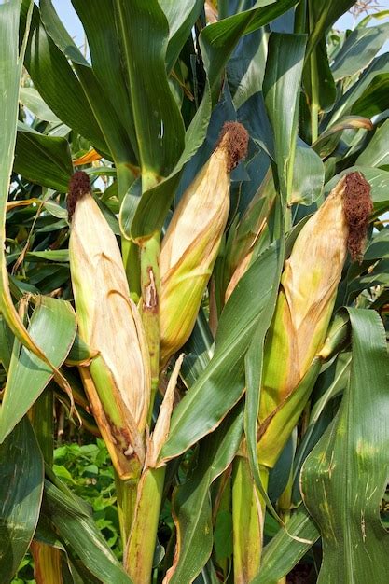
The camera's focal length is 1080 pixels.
The depth of the broad green leaf at pixel 225,357 is 0.945 m.
The broad green leaf at pixel 225,357 and the corn cob at pixel 107,331 are 0.108 m apart.
From the viewpoint of this photo, the corn leaf at pixel 201,500 is 0.950 m away.
In this image, the depth of the corn cob at pixel 107,331 is roughly 0.914 m.
Measured in 3D, the distance from the corn leaf at pixel 201,500 to the spot at pixel 165,159 is 0.304 m.
The range from the camera to the spot at pixel 90,271 is 0.931 m.
The 3D distance between the spot at pixel 34,142 and the spot at pixel 90,271 comes to 0.161 m.
Looking through the camera, the spot at pixel 165,159 is about 0.964 m away.
